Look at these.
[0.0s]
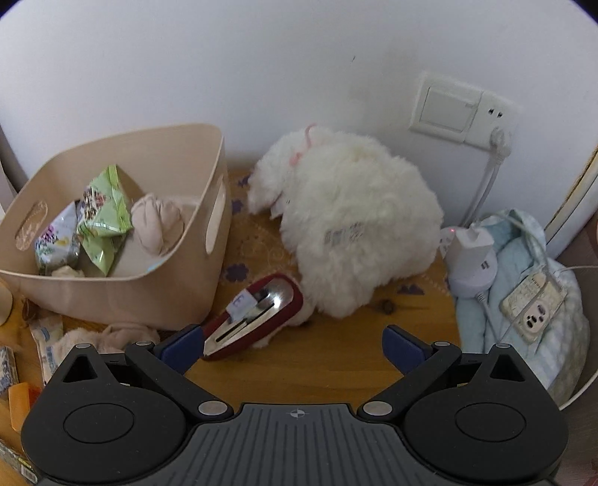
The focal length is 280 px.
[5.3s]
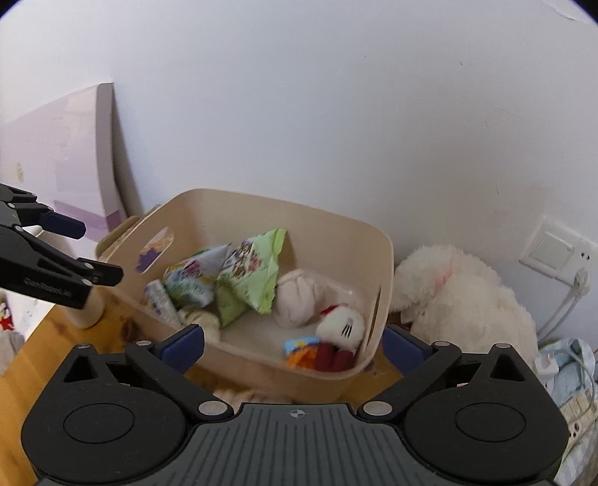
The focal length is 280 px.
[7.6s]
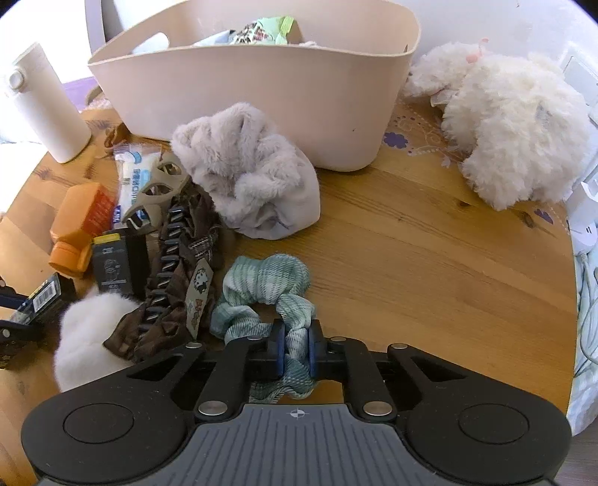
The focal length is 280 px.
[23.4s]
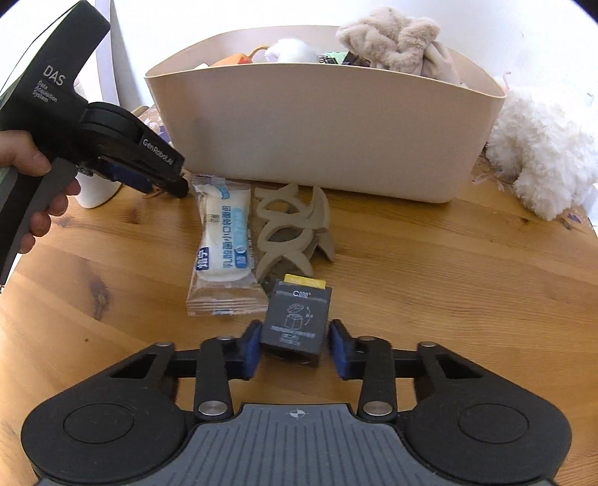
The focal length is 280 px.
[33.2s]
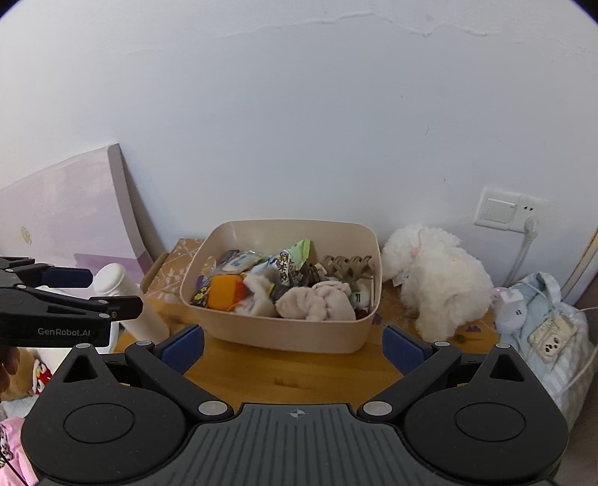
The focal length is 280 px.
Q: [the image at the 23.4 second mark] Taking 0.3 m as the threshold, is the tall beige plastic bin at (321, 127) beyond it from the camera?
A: No
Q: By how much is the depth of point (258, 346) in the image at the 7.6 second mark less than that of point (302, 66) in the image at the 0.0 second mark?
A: 0.158 m
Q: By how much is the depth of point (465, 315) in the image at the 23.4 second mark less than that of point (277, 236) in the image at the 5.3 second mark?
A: 0.186 m
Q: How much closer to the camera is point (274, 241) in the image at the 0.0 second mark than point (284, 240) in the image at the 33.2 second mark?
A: 0.222 m
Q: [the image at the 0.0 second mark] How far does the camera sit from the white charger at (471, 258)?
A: 0.270 m
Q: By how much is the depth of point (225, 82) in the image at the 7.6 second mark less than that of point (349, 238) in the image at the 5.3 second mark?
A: 0.194 m
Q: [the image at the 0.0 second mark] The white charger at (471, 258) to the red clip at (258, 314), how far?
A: 0.235 m
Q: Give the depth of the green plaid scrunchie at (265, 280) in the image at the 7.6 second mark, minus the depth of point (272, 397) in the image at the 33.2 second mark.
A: -0.237 m
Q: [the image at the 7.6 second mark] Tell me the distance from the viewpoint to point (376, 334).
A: 0.167 m
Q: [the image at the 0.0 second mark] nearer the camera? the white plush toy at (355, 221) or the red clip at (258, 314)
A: The white plush toy
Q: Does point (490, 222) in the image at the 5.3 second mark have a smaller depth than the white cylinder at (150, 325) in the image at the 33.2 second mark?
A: Yes
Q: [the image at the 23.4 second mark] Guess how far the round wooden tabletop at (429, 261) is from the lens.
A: 0.187 m
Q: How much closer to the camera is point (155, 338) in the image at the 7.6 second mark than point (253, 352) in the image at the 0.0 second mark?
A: 0.116 m
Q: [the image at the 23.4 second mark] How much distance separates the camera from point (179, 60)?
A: 0.207 m
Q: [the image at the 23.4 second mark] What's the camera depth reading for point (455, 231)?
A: 0.203 m
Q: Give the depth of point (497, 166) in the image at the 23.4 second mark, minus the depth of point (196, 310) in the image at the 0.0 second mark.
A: 0.033 m
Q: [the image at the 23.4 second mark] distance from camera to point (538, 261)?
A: 0.181 m
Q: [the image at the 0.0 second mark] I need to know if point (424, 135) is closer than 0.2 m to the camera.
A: No
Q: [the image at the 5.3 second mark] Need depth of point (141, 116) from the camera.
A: 0.404 m
